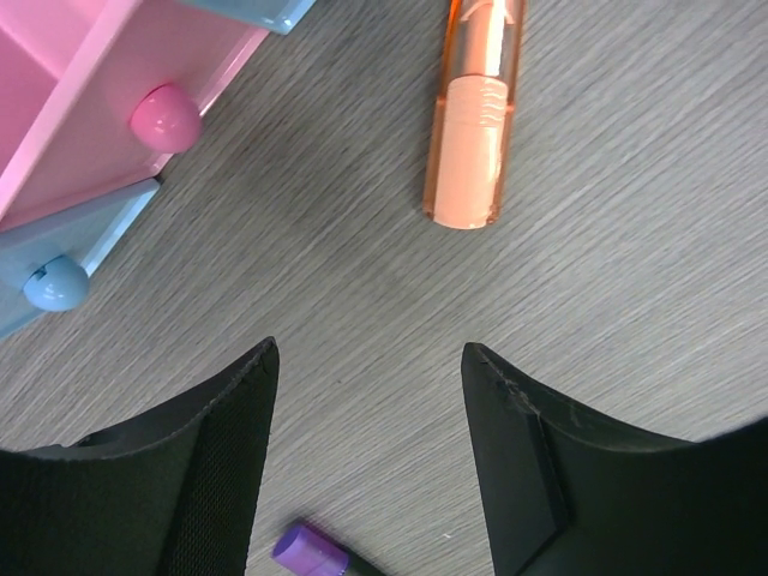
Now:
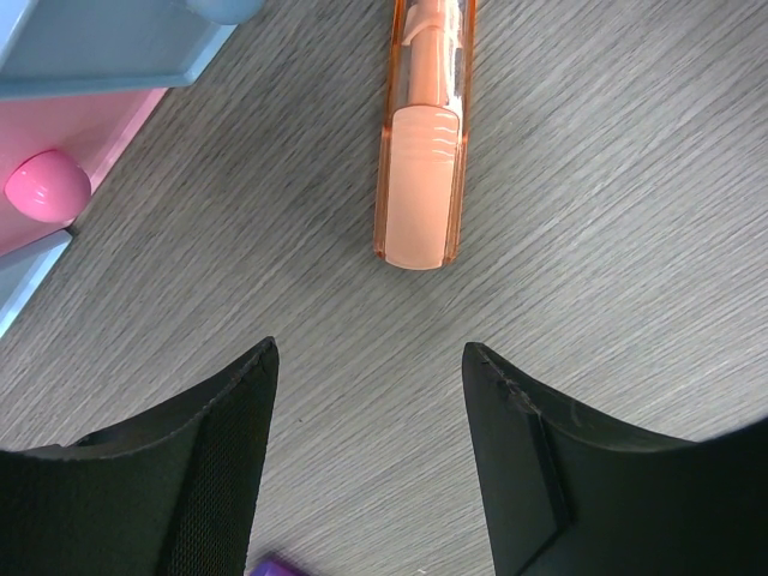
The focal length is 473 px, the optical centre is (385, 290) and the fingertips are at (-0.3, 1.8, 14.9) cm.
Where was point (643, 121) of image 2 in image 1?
[670, 95]
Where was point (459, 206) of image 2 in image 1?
[504, 170]
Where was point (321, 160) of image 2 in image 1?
[375, 128]
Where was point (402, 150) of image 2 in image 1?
[455, 116]
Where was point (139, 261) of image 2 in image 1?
[198, 223]
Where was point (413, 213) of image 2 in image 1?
[462, 175]
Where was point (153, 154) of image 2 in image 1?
[219, 121]
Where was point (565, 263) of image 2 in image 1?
[596, 227]
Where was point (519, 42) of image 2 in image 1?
[561, 22]
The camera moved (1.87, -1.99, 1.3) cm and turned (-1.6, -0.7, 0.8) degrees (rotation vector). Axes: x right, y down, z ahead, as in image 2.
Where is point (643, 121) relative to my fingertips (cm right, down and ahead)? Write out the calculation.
Same point in image 1: (670, 95)
Lens distortion: small
Corrected for the turn = (670, 95) rotated by (1.6, 0.7, -0.8) degrees = (679, 74)
Shift in y = 74 − 121 = -47 px
Pixels from centre = 74 − 290 = -216 px
Depth = (focal length × move down − pixels from centre × move ahead) / shift = (473 × (-1.99) − (-216) × 1.3) / (-47) = (-941.27 − (-280.8)) / (-47) = -660.47 / (-47) = 14.1 cm
Right of the camera ≈ 7.9 cm
Down from the camera ≈ -5.1 cm
Offset = (right, down, depth) − fingertips = (7.9, -5.1, 14.1) − (-0.3, 1.8, 14.9) = (8.2, -6.9, -0.8) cm
Between the fingers? no
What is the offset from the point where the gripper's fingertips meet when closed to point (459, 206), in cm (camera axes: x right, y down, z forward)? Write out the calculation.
Same point in image 1: (504, 170)
Lens distortion: small
Corrected for the turn = (504, 170) rotated by (1.6, 0.7, -0.8) degrees = (509, 154)
Shift in y = 154 − 206 = -52 px
Pixels from centre = 154 − 290 = -136 px
Depth = (focal length × move down − pixels from centre × move ahead) / shift = (473 × (-1.99) − (-136) × 1.3) / (-52) = (-941.27 − (-176.8)) / (-52) = -764.47 / (-52) = 14.7 cm
Right of the camera = (x − centre x) × depth / focal length = (459 − 385) × 14.7 / 473 = 2.3 cm
Down from the camera = (y − centre y) × depth / focal length = (206 − 290) × 14.7 / 473 = -2.6 cm
Offset = (right, down, depth) − fingertips = (2.3, -2.6, 14.7) − (-0.3, 1.8, 14.9) = (2.6, -4.4, -0.2) cm
Between the fingers? no
